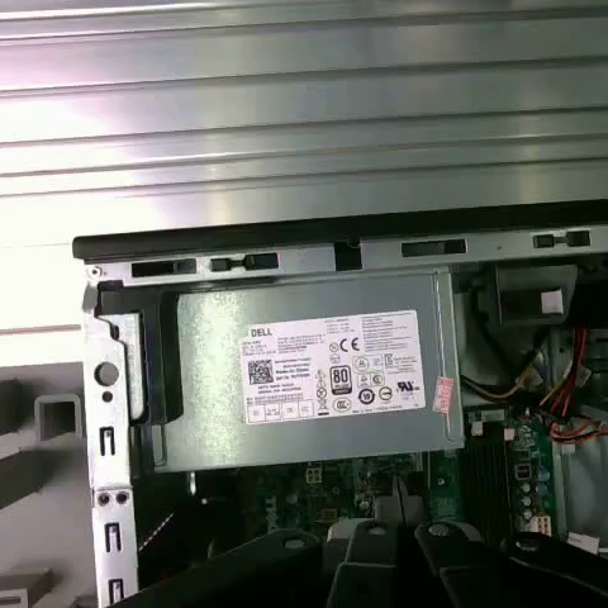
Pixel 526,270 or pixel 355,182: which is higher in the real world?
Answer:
Pixel 526,270
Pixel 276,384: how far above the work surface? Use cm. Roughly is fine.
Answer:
15 cm
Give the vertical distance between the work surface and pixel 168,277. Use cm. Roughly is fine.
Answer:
16 cm
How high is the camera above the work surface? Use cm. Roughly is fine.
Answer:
37 cm
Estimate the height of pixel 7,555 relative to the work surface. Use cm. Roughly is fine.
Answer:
0 cm
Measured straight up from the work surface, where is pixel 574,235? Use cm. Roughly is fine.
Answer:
16 cm
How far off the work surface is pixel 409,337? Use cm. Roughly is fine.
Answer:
15 cm
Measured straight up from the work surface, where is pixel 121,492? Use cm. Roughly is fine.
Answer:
17 cm
